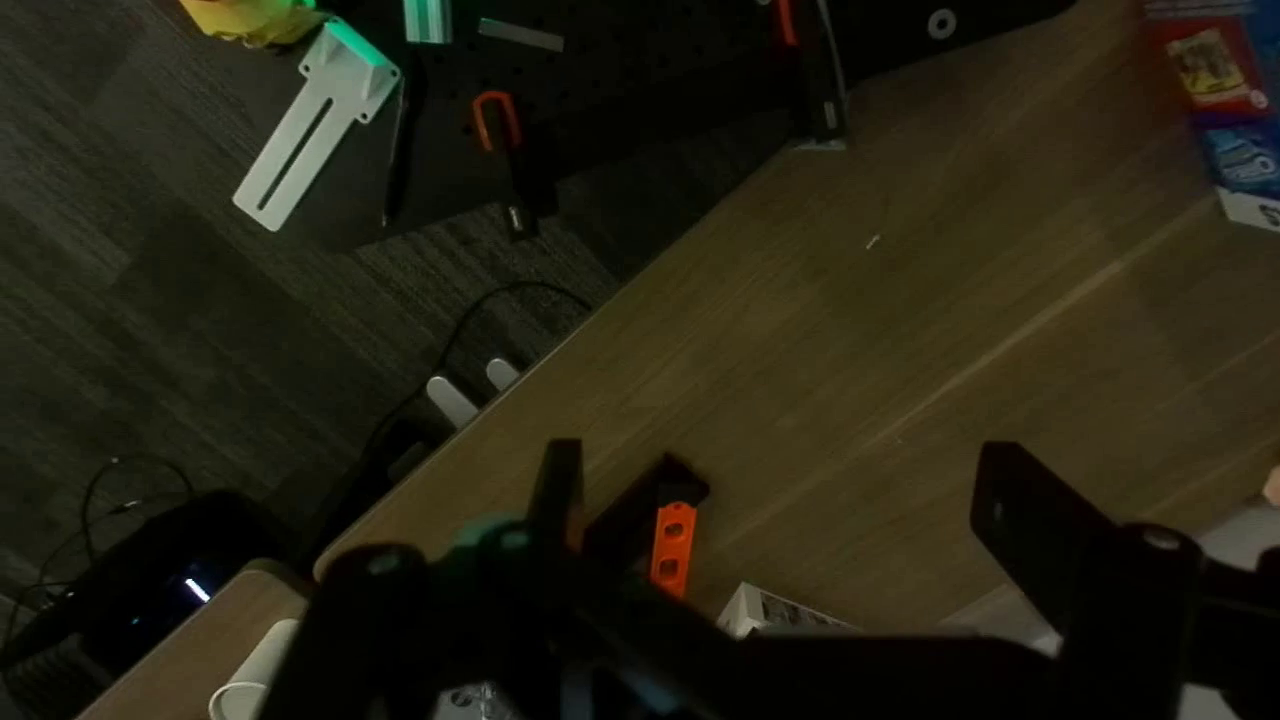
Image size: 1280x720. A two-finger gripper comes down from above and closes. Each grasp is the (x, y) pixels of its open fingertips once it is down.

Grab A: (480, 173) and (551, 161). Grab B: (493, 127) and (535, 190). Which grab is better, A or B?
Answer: A

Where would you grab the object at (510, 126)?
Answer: [[488, 169], [541, 156]]

